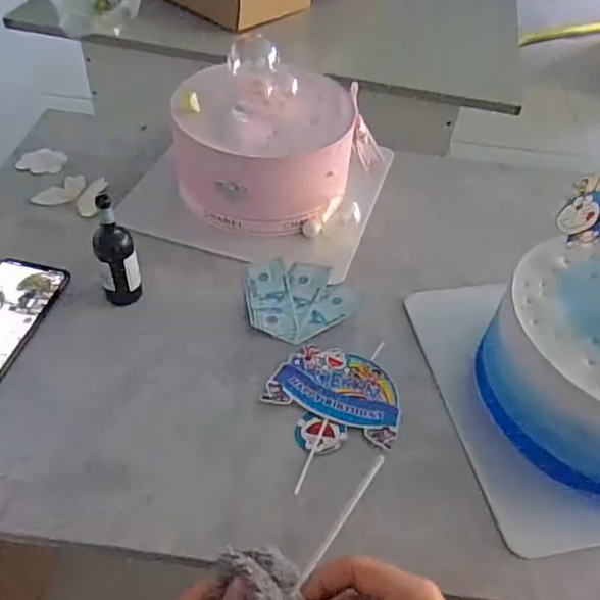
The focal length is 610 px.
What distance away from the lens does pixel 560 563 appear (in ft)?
1.46

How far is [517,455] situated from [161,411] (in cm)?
29.5

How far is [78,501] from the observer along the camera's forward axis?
17.68 inches

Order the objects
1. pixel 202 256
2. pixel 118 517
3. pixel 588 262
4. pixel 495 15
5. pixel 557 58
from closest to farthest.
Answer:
1. pixel 118 517
2. pixel 588 262
3. pixel 202 256
4. pixel 495 15
5. pixel 557 58

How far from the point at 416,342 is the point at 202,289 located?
215 millimetres

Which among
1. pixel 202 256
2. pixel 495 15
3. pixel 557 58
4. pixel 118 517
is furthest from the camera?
pixel 557 58

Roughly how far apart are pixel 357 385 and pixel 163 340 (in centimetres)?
18.1

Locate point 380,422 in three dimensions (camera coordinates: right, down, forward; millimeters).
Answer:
(68, 104, 513)

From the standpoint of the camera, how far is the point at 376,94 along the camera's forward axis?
105.3 centimetres

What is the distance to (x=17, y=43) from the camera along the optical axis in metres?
1.50

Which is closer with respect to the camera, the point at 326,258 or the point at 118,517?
the point at 118,517

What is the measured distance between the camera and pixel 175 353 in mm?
547

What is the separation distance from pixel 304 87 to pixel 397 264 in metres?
0.22

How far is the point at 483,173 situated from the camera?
2.415ft

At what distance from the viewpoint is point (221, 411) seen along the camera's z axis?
512 mm

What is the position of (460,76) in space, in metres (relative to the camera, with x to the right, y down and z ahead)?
(0.323, -0.451, 1.223)

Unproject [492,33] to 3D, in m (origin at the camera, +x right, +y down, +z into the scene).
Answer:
(0.380, -0.527, 1.200)

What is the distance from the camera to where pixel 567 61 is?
1.79m

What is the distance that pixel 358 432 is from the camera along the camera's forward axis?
505mm

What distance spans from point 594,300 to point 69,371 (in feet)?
1.44

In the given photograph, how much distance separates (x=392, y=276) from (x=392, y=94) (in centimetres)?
53.1

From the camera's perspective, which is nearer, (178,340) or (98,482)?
(98,482)

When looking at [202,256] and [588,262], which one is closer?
[588,262]
